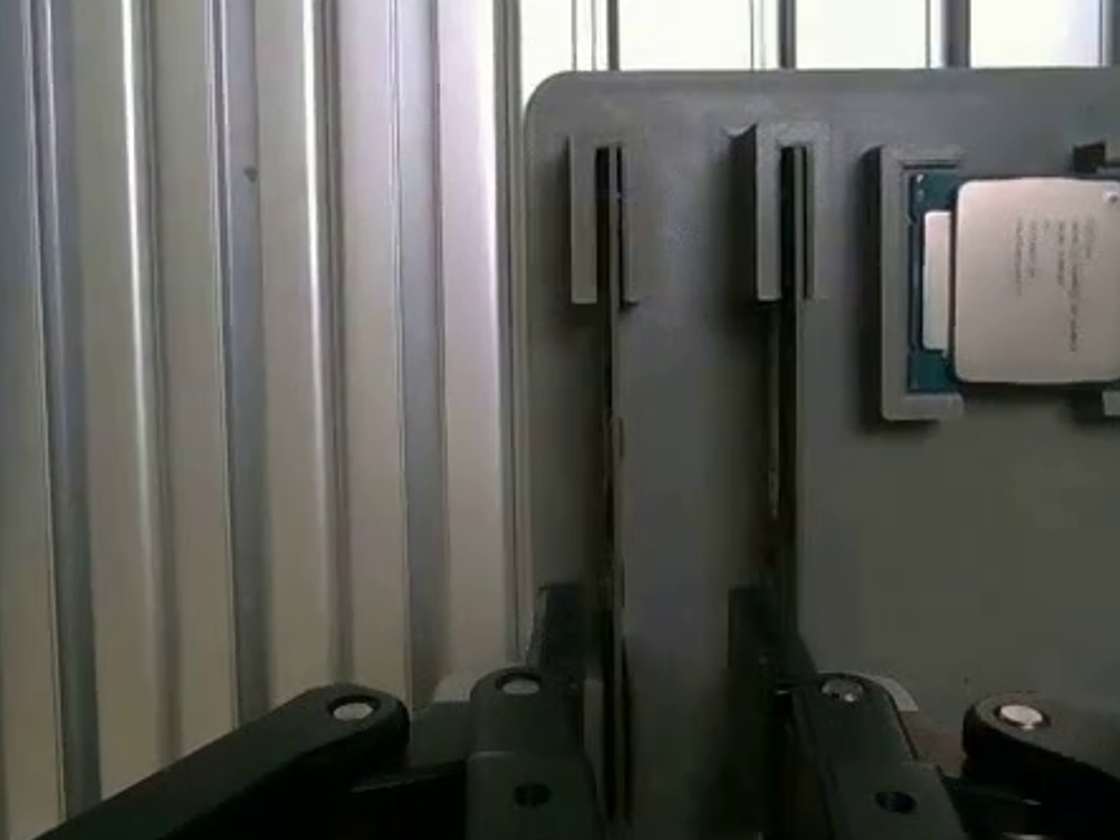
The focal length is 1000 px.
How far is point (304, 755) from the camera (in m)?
0.093
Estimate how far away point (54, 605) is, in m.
0.224
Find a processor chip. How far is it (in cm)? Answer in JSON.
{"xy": [1040, 244], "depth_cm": 20.3}
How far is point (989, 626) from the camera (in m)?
0.220
